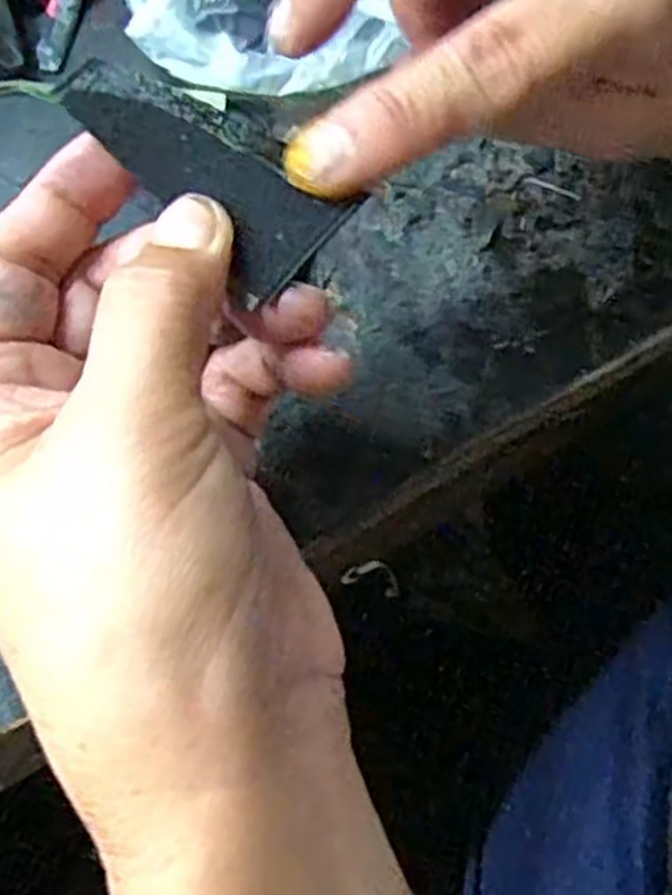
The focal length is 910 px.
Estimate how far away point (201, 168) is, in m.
0.185
